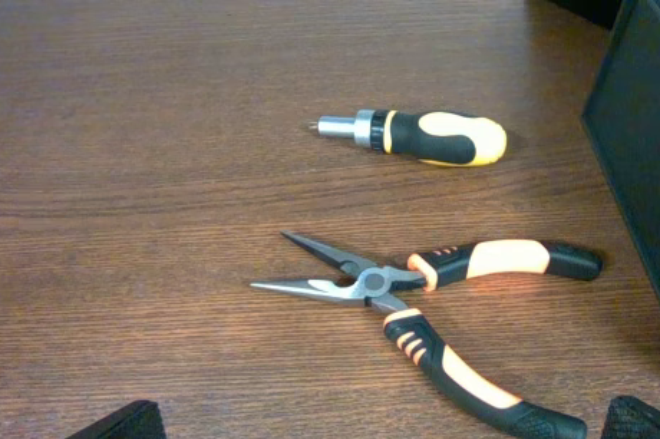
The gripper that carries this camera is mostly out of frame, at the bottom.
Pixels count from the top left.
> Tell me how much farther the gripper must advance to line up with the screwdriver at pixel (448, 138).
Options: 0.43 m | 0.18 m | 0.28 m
0.18 m
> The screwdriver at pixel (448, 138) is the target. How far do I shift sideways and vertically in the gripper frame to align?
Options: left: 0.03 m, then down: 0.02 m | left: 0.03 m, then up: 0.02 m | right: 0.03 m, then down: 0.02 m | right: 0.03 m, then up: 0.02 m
right: 0.03 m, then up: 0.02 m
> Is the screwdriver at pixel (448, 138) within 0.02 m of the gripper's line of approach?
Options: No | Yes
No
